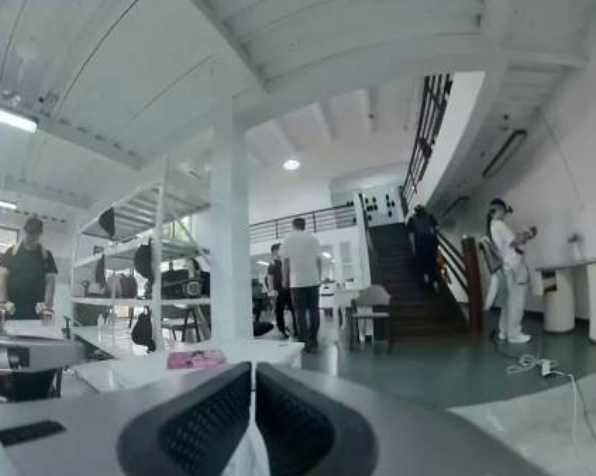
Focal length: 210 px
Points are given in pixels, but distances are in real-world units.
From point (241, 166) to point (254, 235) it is 19.4 feet.
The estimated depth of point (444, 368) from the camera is 5.2 feet.
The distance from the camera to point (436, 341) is 7.9 feet.
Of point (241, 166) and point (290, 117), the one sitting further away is point (290, 117).
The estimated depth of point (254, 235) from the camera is 24.7 feet.
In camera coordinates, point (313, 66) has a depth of 5.3 feet.
